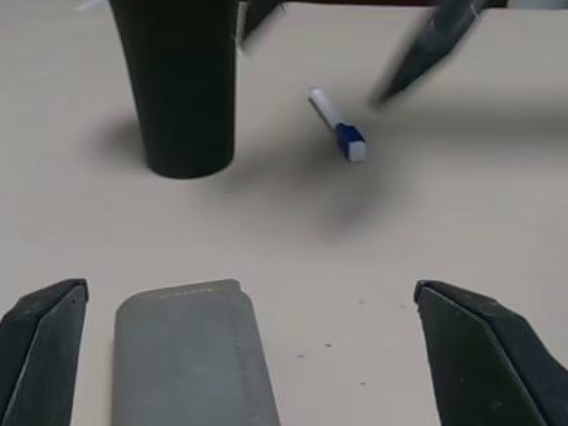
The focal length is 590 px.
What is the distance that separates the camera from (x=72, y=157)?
15.92 inches

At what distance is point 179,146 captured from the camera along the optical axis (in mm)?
362

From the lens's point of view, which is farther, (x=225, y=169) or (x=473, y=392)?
(x=225, y=169)

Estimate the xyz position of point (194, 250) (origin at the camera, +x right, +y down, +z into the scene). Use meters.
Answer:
(-0.048, 0.020, 0.311)

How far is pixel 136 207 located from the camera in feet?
1.146

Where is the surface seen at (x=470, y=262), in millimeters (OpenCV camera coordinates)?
(91, 25, 303)

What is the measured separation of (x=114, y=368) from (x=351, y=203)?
18.4cm

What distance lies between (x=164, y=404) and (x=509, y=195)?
0.247 m

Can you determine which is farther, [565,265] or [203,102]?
[203,102]

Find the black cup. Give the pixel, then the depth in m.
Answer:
(176, 64), 0.328 m

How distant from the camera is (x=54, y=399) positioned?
9.6 cm

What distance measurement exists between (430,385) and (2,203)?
0.896 feet

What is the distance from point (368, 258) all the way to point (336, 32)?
38.2cm

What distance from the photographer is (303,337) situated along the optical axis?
25.8cm

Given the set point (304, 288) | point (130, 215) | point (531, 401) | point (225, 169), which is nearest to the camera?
point (531, 401)

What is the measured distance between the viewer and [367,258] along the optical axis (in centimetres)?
30.6

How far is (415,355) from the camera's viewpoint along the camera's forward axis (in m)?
0.249

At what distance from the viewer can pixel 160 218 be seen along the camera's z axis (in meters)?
0.338
